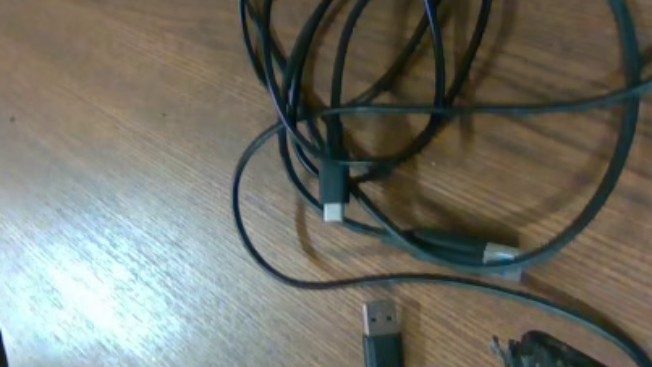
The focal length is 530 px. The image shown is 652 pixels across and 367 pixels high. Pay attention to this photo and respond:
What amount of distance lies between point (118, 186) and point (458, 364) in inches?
8.12

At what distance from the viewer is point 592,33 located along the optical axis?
0.646 feet

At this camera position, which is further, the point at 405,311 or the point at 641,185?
the point at 405,311

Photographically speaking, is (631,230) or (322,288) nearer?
(631,230)

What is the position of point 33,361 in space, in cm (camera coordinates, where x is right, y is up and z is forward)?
(-18.5, -11.3, 31.5)

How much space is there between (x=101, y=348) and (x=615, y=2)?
0.965ft

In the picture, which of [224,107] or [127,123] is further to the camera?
[127,123]

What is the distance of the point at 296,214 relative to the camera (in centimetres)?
24.2

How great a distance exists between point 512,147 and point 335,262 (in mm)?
85

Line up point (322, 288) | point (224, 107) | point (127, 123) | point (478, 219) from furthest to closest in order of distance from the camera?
1. point (127, 123)
2. point (224, 107)
3. point (322, 288)
4. point (478, 219)

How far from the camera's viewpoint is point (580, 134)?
0.639 ft

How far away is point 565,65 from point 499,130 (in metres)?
0.032

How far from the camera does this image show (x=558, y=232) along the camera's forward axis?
194 mm

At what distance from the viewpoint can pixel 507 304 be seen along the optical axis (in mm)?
199

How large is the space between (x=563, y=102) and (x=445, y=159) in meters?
0.046

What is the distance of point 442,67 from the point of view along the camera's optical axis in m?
0.216

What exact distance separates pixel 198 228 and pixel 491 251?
0.469 ft

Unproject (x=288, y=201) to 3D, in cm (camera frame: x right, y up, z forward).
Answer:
(-1.8, -0.8, 24.5)

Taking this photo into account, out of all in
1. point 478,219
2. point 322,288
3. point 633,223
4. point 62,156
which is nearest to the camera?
point 633,223

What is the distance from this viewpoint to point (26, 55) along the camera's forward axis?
1.189ft

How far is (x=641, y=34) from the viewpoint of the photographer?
190 mm

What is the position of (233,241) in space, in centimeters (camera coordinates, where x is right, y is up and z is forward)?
(-4.6, -2.9, 25.7)

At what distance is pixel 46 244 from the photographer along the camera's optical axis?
1.062 feet
